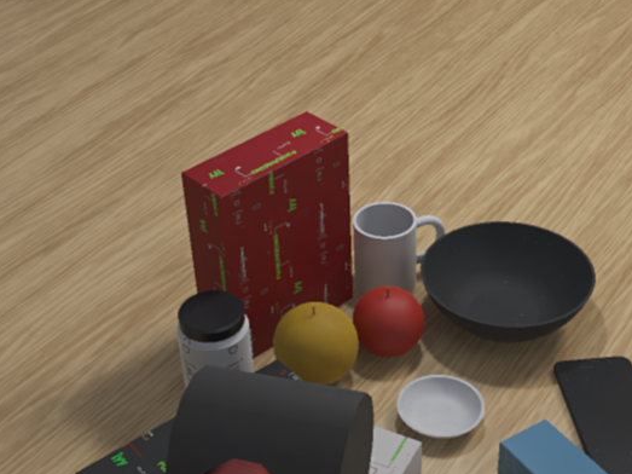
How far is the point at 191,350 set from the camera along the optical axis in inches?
39.44

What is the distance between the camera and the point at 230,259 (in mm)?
1023

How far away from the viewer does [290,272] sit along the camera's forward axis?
1.091 m

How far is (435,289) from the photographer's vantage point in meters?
1.141

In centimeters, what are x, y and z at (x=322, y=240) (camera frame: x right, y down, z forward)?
(0.6, 0.3, 110.3)

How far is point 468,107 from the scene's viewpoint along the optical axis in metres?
1.497

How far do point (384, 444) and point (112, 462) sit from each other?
0.223 m

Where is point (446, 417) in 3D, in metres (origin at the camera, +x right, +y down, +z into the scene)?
(0.120, 0.166, 1.030)

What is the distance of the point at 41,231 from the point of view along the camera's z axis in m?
1.305

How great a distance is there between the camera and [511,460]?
0.944m

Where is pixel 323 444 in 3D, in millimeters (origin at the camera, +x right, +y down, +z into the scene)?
(4, 104, 558)

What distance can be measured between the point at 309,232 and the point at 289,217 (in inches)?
1.55

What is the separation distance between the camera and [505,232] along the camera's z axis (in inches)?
46.71

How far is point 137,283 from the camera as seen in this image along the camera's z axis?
1.217 metres
